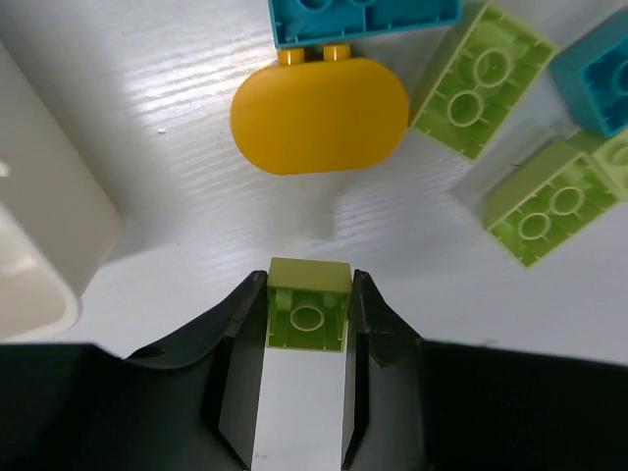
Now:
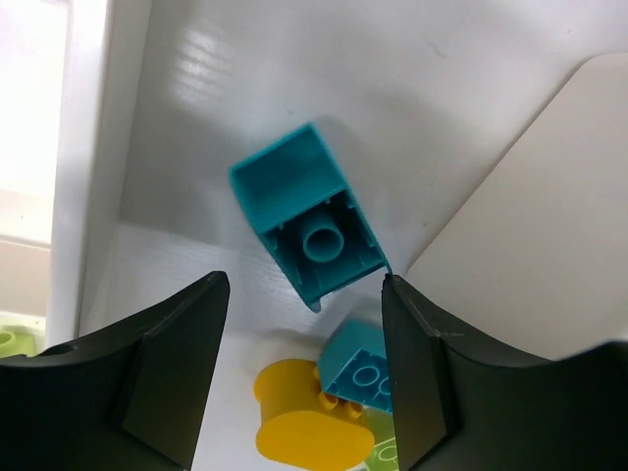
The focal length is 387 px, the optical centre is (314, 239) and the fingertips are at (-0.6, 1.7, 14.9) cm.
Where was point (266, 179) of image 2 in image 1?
out of view
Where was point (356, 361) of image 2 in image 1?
out of view
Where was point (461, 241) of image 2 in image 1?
out of view
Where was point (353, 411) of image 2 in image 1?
[334, 50]
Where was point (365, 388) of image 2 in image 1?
[326, 10]
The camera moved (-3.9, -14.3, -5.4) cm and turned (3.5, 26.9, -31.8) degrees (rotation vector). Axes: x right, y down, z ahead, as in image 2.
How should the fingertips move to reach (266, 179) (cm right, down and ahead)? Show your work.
Same point in image 1: out of view, so can't triangulate
Depth ≈ 13.6 cm
Right of the camera = (x - centre x) · depth / focal length = (266 - 314) · 13.6 / 387 = -1.7 cm
Down from the camera = (y - centre y) · depth / focal length = (179 - 239) · 13.6 / 387 = -2.1 cm
Offset = (right, down, depth) - fingertips = (-1.7, -2.1, 13.6) - (-0.6, 1.7, 14.9) = (-1.1, -3.8, -1.3) cm
Between the fingers? no
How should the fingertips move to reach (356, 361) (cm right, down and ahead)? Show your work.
Same point in image 1: out of view, so can't triangulate
Depth ≈ 17.8 cm
Right of the camera = (x - centre x) · depth / focal length = (356 - 314) · 17.8 / 387 = 1.9 cm
Down from the camera = (y - centre y) · depth / focal length = (361 - 239) · 17.8 / 387 = 5.6 cm
Offset = (right, down, depth) - fingertips = (1.9, 5.6, 17.8) - (-0.6, 1.7, 14.9) = (2.5, 3.9, 2.9) cm
Between the fingers? no
